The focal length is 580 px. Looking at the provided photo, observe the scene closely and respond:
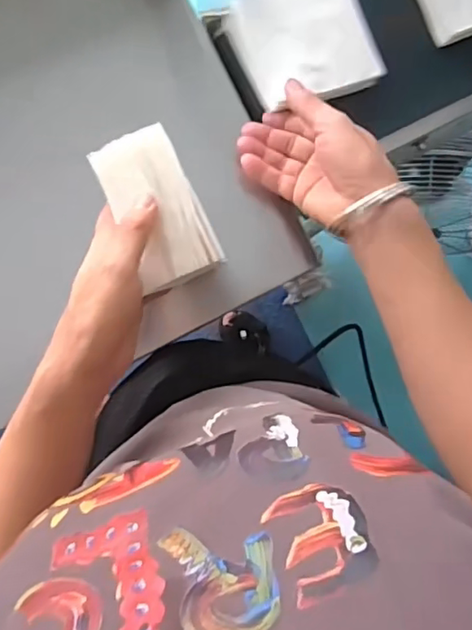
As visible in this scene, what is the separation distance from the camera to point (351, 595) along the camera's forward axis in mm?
213

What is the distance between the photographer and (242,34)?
47.6 centimetres

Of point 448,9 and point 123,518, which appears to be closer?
point 123,518

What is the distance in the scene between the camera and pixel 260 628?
0.707ft

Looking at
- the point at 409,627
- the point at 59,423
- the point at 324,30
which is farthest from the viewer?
the point at 324,30

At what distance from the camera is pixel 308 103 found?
0.412 m

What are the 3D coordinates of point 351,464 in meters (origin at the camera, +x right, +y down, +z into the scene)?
(0.051, 0.065, 0.257)

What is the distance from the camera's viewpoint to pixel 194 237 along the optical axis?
390 millimetres

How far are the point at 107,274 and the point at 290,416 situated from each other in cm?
14.0

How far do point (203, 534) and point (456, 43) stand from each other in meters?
0.473

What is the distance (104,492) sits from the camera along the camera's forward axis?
28.4 cm

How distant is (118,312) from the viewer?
13.95 inches

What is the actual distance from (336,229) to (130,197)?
145mm

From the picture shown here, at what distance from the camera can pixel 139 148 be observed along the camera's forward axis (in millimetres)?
377

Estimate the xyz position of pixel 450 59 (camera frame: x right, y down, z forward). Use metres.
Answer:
(0.203, -0.243, 0.522)

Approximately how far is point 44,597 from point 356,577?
0.127 metres

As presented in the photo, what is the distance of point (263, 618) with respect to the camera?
0.715ft

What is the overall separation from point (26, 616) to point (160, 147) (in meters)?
0.271

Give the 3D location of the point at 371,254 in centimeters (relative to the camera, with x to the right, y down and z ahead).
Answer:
(9.5, -4.3, 39.6)

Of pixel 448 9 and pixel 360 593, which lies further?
pixel 448 9

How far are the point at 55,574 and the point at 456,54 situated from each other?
1.730 feet

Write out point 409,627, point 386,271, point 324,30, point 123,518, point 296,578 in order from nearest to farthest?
point 409,627 → point 296,578 → point 123,518 → point 386,271 → point 324,30

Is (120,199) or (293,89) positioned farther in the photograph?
(293,89)
